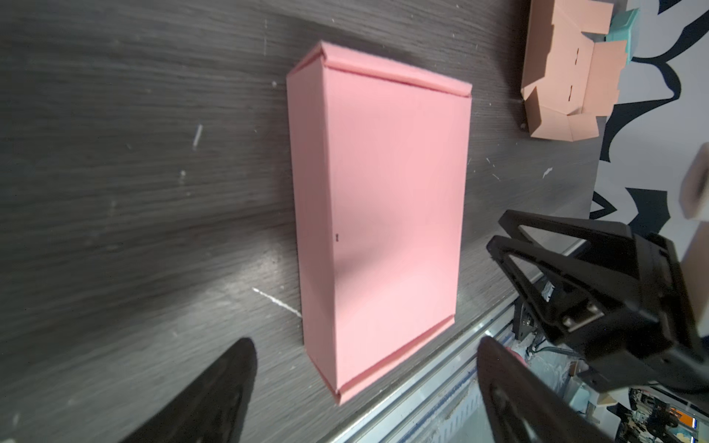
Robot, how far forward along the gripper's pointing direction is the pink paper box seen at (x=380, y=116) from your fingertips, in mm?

Roughly 59 millimetres

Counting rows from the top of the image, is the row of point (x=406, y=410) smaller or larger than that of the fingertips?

Larger

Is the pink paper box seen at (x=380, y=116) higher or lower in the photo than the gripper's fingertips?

Higher

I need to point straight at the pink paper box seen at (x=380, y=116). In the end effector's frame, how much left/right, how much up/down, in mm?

Right: 9 millimetres, then up: 73 millimetres

